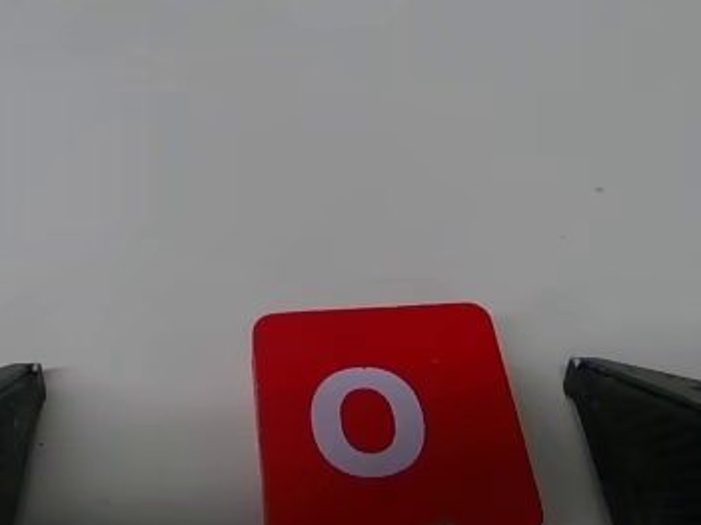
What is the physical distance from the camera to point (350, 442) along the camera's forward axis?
9.8 cm

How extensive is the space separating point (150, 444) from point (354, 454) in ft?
0.10

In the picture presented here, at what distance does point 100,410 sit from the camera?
0.11 metres

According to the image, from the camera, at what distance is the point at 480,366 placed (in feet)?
0.35

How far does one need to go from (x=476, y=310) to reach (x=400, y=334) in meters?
0.01

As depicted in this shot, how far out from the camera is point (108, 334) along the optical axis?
115 millimetres

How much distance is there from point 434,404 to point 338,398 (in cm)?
1.2

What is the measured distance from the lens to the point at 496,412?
103 millimetres

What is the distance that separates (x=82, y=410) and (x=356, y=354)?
40 mm

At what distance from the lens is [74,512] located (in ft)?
0.32

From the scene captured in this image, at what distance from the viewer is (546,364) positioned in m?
0.12

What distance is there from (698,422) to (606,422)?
0.048 feet

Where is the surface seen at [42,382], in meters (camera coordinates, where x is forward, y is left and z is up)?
(0.105, 0.043, -0.017)

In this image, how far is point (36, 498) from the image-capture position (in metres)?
0.10

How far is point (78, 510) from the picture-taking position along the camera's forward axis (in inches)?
3.90

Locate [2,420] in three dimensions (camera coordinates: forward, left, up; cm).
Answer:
(7.9, 3.7, -1.7)

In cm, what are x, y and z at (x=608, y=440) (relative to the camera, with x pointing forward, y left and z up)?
(9.4, -2.9, -2.1)
